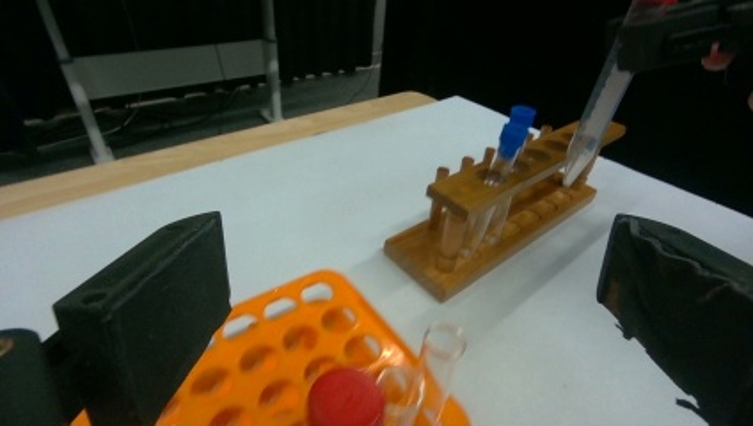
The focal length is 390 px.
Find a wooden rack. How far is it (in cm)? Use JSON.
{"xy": [425, 249], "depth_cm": 30.7}
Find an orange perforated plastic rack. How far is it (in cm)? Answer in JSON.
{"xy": [306, 329], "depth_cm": 20.2}
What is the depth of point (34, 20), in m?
1.526
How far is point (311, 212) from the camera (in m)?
0.361
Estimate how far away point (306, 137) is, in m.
0.523
